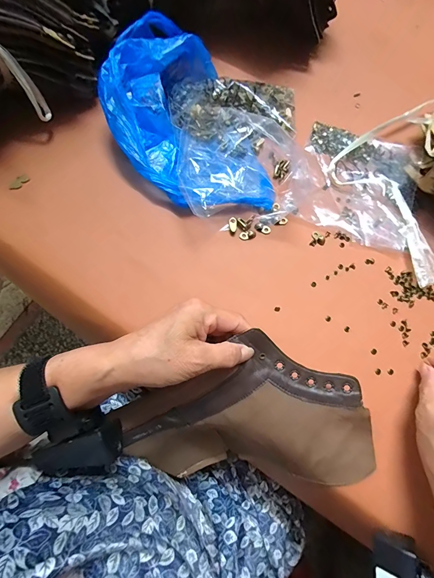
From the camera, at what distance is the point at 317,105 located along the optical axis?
16.17 inches

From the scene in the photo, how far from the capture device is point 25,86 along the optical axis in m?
0.34

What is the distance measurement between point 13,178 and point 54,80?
0.13 m

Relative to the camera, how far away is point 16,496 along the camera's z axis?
224mm

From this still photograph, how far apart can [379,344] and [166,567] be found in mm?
269

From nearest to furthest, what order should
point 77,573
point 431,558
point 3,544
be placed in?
point 3,544
point 77,573
point 431,558

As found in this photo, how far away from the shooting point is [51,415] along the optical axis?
0.23 metres

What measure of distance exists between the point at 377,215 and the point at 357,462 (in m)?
0.26

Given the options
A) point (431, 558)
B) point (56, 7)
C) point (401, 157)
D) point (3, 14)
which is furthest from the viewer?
point (401, 157)

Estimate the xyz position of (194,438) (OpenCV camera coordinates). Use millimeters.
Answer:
(-24, 160, 319)

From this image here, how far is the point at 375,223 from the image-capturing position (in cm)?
34.8

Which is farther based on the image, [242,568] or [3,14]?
[242,568]

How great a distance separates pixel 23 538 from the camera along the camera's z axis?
0.19 m

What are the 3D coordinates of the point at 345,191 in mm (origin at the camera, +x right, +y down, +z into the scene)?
(156, -119, 363)

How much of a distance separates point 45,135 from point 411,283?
485mm

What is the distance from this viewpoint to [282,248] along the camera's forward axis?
1.100 feet

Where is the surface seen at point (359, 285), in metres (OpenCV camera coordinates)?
(0.155, -0.004, 0.324)

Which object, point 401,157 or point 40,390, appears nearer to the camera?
point 40,390

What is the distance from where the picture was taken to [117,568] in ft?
0.71

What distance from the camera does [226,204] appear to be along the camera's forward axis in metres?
0.33

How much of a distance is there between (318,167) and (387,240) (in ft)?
0.40

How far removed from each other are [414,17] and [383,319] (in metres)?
0.54

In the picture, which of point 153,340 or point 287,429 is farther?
point 287,429
